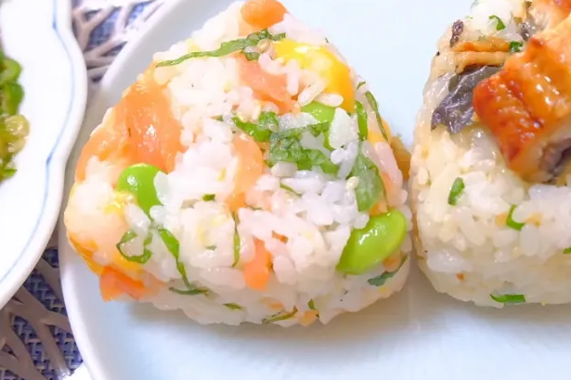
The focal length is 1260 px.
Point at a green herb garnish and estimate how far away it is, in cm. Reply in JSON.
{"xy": [228, 48], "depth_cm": 28.2}
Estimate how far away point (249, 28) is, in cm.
28.9
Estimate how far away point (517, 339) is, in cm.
28.5
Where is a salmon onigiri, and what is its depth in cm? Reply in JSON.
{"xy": [245, 180], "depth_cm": 26.5}
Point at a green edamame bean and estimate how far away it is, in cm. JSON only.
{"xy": [373, 243], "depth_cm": 26.3}
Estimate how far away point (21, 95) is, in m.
0.296
